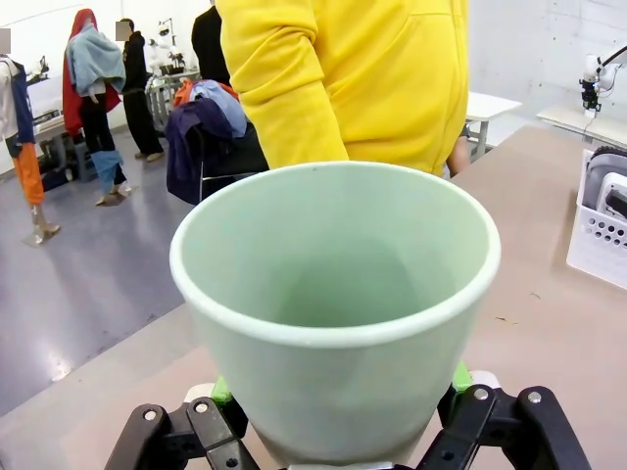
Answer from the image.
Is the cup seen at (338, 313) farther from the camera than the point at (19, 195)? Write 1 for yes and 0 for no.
0
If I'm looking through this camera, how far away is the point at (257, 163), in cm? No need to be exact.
201 cm
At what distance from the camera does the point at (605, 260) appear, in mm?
286 mm
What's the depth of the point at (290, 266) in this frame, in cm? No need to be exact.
13 cm
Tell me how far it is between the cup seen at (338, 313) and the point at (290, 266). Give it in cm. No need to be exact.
3 cm
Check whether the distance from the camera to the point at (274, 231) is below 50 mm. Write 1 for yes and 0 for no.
0
